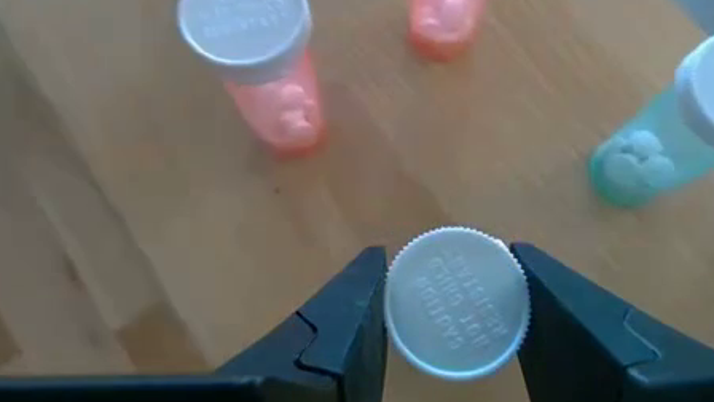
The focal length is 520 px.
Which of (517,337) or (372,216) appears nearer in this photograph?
(517,337)

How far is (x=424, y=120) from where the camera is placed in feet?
0.545

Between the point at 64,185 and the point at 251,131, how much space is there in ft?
0.678

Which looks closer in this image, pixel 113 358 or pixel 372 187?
pixel 372 187

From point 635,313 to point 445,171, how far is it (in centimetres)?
9.4

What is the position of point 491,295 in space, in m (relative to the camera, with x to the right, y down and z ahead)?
(0.024, 0.017, 0.092)

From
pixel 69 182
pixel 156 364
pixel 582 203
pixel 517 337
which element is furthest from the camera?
pixel 69 182

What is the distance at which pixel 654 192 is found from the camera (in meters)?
0.140

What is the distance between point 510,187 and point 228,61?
3.74 inches

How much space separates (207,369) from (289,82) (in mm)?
85

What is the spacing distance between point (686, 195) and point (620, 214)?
23mm

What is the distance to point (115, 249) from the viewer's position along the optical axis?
309 millimetres

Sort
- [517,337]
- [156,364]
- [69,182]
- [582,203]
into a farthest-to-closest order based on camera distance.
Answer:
[69,182] > [156,364] > [582,203] > [517,337]

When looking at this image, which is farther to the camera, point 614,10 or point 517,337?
point 614,10

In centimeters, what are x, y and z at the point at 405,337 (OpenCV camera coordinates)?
(0.9, 2.4, 9.2)

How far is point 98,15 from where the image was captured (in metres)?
0.178

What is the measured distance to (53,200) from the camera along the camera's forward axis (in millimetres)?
317

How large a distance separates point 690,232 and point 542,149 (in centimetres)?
5.3

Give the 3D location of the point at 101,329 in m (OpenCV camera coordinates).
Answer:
(-0.139, 0.070, 0.298)

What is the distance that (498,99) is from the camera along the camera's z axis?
167mm

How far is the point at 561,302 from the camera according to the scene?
0.250ft

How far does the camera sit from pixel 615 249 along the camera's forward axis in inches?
6.01

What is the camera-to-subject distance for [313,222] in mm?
159
